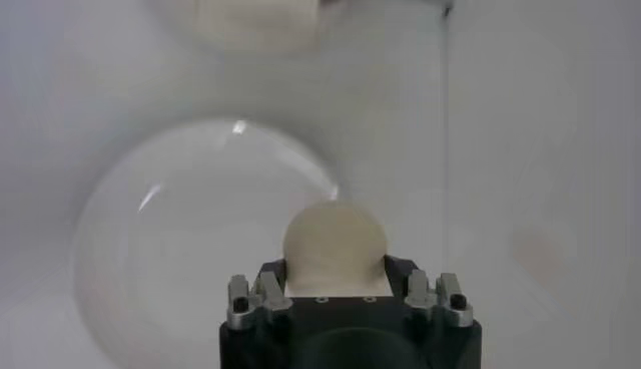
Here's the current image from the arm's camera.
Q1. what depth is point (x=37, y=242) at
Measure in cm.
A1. 33.5 cm

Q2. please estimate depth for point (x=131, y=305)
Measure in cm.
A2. 35.8 cm

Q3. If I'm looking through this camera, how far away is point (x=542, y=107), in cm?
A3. 39.1 cm

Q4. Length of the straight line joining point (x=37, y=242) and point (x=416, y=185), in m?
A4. 0.470 m

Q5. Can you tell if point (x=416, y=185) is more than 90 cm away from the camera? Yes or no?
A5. No

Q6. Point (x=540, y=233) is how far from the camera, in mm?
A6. 395 mm

